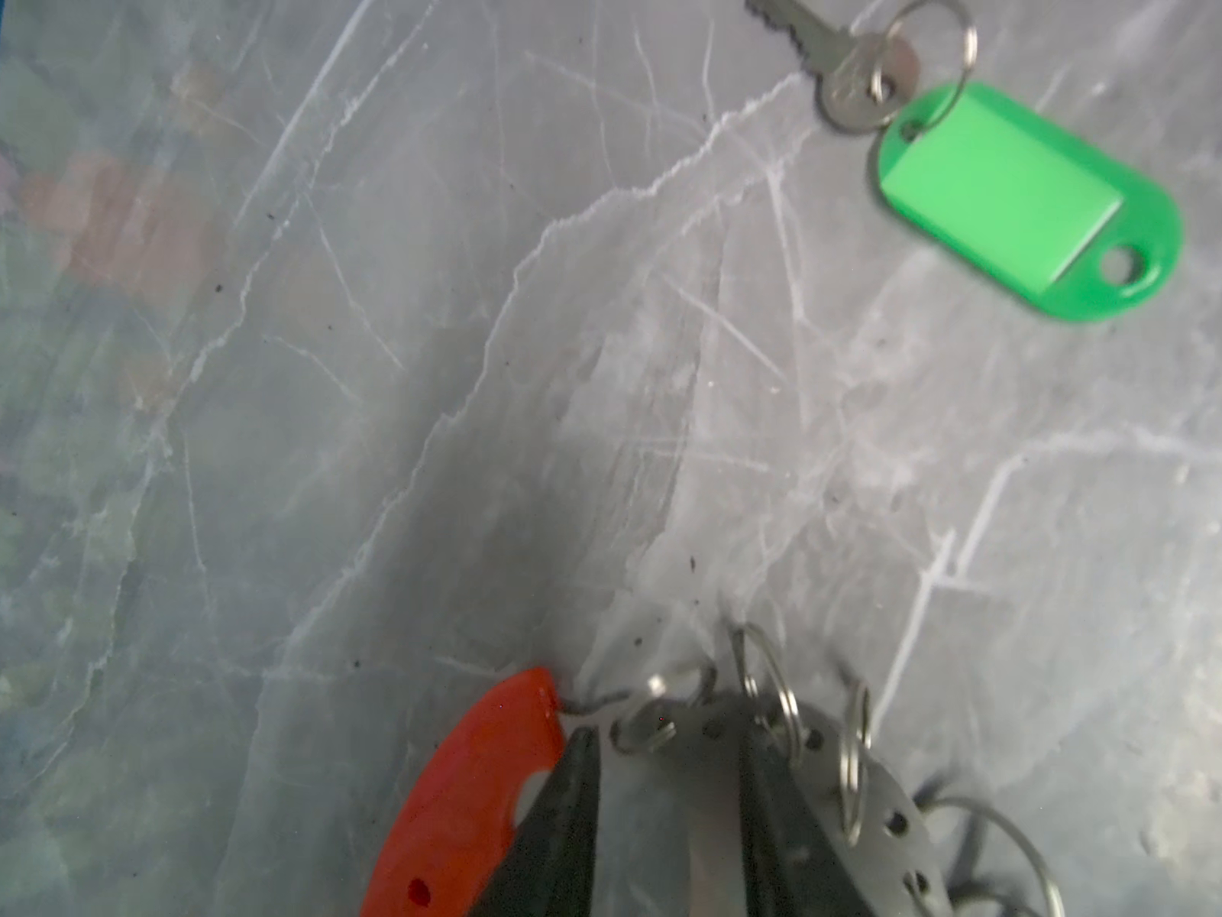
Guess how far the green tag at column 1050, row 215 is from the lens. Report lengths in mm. About 82 mm
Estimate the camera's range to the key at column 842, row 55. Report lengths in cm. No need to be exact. About 9 cm
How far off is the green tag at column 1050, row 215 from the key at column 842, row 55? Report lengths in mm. About 46 mm
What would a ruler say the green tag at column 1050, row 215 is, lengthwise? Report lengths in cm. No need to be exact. About 5 cm
